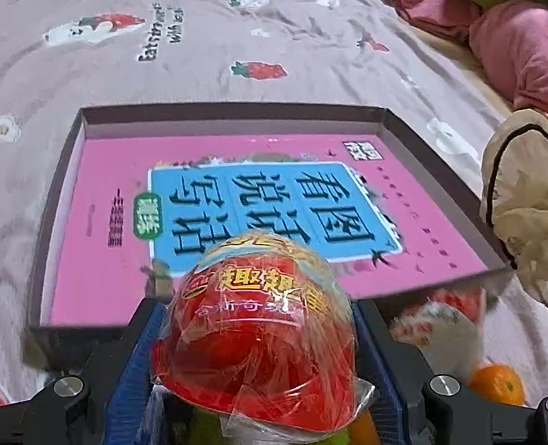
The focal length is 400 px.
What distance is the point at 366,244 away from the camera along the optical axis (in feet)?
0.901

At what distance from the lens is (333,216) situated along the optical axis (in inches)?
11.55

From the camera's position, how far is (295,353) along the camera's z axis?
0.294 feet

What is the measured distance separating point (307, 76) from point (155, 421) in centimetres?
46.5

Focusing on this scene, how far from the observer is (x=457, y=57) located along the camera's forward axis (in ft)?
2.485

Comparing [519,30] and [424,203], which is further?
[519,30]

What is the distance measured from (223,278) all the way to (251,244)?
0.017m

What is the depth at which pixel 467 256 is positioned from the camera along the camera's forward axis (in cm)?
27.6

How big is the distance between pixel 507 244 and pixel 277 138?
0.851 feet

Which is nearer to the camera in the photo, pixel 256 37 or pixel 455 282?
pixel 455 282

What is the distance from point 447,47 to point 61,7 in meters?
0.818

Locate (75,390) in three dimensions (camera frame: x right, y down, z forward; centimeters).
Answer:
(-4.3, 3.7, 7.5)

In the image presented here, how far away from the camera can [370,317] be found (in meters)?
0.107

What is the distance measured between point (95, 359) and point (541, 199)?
0.516 ft

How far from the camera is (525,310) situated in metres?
0.243

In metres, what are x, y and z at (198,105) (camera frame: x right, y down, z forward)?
(-0.068, -0.105, 0.345)

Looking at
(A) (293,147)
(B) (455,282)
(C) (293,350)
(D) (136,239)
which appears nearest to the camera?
(C) (293,350)

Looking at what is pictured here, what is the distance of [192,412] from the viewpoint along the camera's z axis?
16.4 centimetres

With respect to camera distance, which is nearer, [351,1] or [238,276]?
[238,276]

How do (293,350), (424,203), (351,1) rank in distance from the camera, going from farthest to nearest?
(351,1)
(424,203)
(293,350)

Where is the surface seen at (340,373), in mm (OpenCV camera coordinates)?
(16, 37, 93)

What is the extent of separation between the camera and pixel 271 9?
68.0cm

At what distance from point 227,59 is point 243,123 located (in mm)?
184
